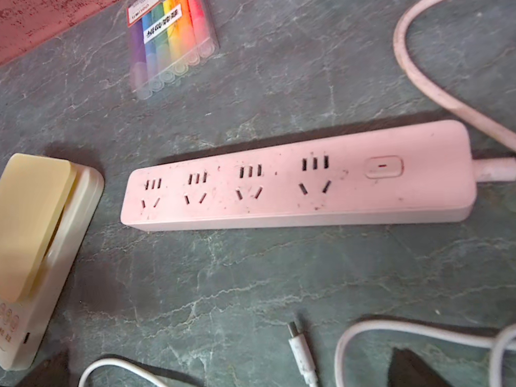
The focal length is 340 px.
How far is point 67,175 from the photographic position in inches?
11.86

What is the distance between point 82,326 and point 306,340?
193 mm

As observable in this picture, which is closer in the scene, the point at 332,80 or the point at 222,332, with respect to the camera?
the point at 222,332

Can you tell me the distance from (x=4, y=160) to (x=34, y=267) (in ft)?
0.797

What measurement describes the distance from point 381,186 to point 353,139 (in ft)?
0.101

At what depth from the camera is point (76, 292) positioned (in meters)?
0.297

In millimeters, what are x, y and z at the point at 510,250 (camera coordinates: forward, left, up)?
(179, -120, -25)

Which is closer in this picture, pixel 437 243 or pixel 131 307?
pixel 437 243

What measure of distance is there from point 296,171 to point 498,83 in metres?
0.121

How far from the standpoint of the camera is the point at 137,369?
0.789 feet

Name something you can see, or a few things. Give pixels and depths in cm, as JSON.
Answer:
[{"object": "pink power strip", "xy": [297, 179], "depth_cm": 20.7}]

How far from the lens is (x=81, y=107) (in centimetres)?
39.6

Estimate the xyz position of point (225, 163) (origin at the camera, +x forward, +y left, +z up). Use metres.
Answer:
(0.234, 0.023, 0.020)

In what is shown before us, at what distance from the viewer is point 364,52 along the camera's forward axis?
0.814 feet

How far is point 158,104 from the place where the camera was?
0.332 m

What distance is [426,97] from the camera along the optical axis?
22.0 centimetres

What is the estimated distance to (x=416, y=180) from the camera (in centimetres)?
17.9

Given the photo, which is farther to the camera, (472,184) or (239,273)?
(239,273)
